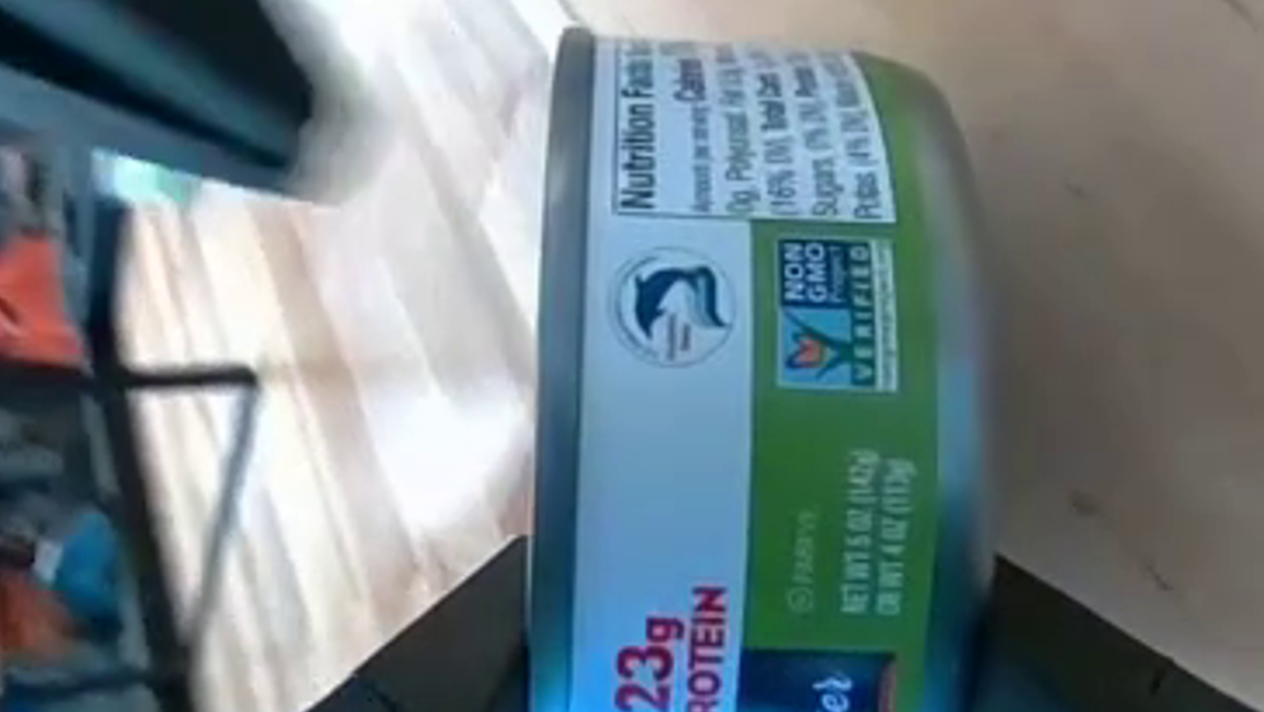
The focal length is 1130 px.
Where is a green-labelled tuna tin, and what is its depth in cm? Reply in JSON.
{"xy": [762, 487], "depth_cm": 7.8}
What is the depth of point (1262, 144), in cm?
10.4
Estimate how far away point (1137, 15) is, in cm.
11.3
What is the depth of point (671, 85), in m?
0.09
